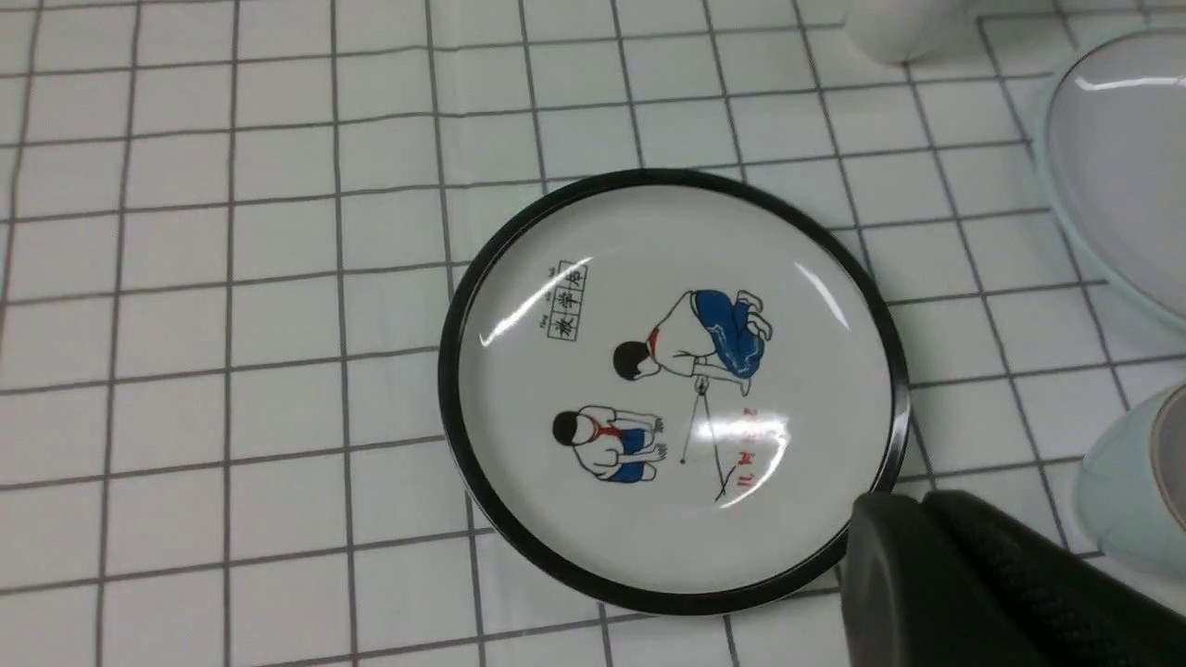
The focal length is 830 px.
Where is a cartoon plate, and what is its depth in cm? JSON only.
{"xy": [518, 445], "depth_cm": 33.7}
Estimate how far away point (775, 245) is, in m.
0.368
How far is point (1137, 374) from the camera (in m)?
0.369
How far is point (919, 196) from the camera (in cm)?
39.8
